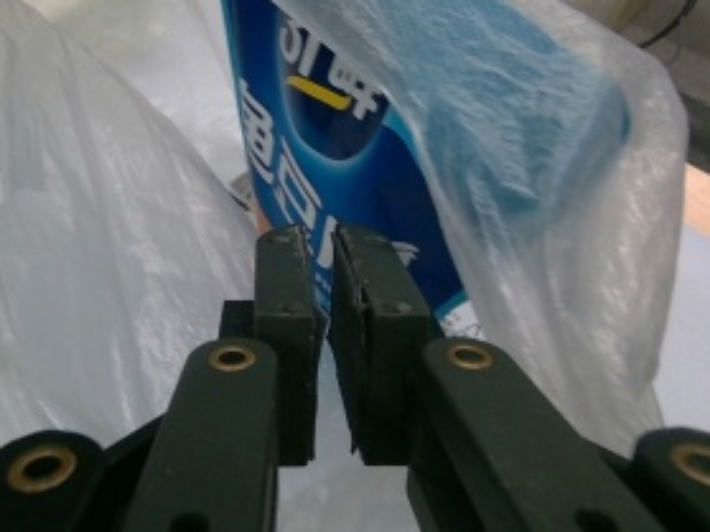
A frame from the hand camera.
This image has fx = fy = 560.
How far off is the spot at column 54, row 403 from whoever took this picture (millimeters)?
Answer: 304 millimeters
Going by depth from the camera, is the spot at column 433, row 143 the nearer one relative to the spot at column 487, row 390? True or false?
Answer: false
Please report the distance between the lens and the spot at column 347, row 309. [millimeters]
Answer: 94 millimeters
How far is the spot at column 283, row 57 beyond the spot at column 436, row 372 as seen from the camera (millimeters)?
Answer: 122 millimeters
What's the range from the camera to the spot at column 370, row 294 (millimeters)?
Answer: 87 millimeters
Please compute the straight-line distance between the spot at column 370, row 294 and the spot at column 283, row 57. [millimeters]
Answer: 135 millimeters
